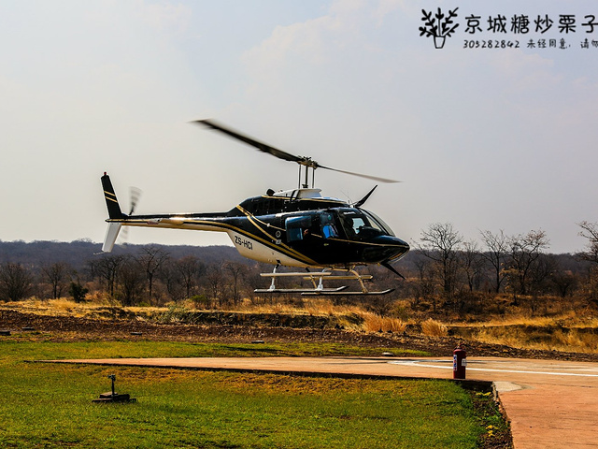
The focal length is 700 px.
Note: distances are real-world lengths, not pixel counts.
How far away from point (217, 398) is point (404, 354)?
1025 cm

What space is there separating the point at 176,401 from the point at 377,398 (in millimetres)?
3863

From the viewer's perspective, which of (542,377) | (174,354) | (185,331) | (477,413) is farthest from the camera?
(185,331)

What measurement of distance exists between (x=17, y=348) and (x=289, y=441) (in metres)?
13.7

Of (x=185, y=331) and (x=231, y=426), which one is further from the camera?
(x=185, y=331)

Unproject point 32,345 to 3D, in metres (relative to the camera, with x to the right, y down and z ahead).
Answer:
(-8.34, 3.78, 21.85)

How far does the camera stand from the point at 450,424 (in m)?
11.1

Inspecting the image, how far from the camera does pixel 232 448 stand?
968cm

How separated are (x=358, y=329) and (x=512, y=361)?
12155 millimetres

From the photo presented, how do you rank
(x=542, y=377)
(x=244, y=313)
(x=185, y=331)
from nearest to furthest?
(x=542, y=377) → (x=185, y=331) → (x=244, y=313)

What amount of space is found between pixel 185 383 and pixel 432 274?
178ft

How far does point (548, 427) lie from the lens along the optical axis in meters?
9.92

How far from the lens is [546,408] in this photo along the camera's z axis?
11.3 m

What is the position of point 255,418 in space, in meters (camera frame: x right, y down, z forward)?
(-0.73, 3.25, 11.74)

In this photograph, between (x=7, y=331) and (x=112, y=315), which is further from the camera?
(x=112, y=315)

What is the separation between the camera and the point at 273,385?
50.1 feet

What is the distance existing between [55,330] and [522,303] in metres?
39.2

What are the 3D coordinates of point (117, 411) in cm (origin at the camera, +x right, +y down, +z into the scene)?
(-308, 316, 1187)

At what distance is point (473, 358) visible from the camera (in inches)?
846

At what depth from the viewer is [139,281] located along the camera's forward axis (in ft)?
227

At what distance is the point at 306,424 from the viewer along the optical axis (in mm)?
11360

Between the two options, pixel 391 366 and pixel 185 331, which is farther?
pixel 185 331

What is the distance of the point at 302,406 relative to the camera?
42.8 ft
